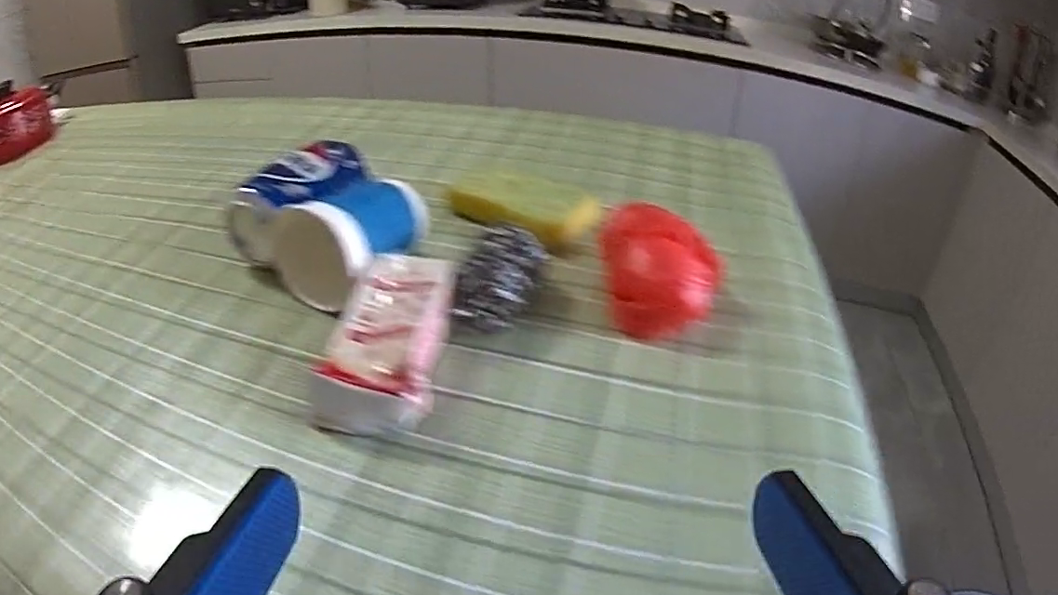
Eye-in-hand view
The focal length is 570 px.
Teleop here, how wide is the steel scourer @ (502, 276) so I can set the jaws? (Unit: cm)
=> About 4.9 centimetres.
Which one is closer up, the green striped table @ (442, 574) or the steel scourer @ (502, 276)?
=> Going with the green striped table.
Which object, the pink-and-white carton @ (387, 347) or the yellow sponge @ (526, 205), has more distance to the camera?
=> Farther: the yellow sponge
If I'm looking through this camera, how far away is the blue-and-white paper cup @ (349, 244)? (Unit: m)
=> 0.300 metres or so.
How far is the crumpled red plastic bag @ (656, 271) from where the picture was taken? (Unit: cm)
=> It's 31.2 centimetres away.
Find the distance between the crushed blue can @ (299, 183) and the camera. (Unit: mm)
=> Looks like 353 millimetres.
